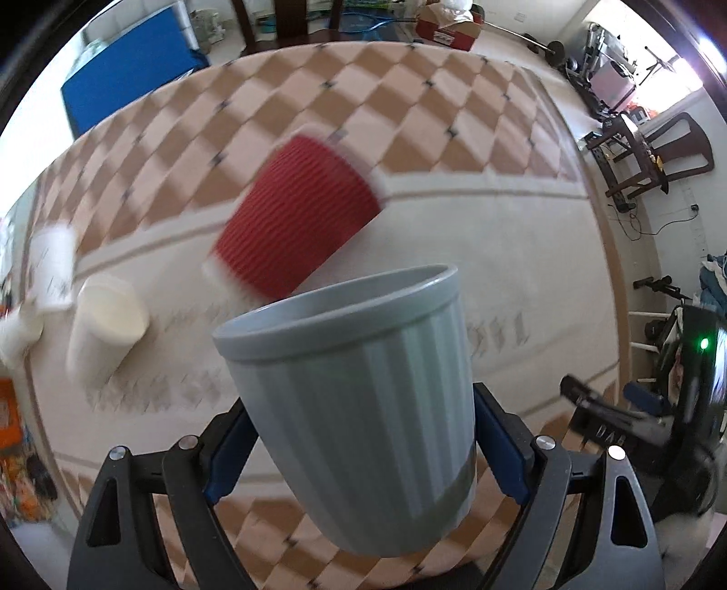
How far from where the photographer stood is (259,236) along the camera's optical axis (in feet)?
0.514

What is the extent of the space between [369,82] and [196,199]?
0.754 feet

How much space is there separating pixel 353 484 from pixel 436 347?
4.7 centimetres

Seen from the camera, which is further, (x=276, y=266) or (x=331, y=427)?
(x=276, y=266)

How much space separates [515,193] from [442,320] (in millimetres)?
265

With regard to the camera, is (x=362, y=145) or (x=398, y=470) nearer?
(x=398, y=470)

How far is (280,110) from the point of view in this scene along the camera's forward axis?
233mm

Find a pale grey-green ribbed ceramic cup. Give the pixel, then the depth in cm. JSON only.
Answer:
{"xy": [359, 400], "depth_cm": 6.4}

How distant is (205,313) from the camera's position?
214mm

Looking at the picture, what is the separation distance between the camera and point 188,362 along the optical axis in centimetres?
20.9

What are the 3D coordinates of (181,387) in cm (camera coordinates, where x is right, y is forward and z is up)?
(-16.5, 20.6, -7.3)

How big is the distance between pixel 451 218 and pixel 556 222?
0.473ft

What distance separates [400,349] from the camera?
0.064 metres

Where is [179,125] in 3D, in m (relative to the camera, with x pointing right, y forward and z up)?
(-0.216, 0.220, 0.213)

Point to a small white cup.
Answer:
(107, 327)

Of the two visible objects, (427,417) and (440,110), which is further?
(440,110)

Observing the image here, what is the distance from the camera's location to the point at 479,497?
227mm

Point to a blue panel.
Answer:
[127, 73]

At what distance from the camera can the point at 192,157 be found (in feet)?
0.723

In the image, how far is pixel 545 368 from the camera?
0.243 m
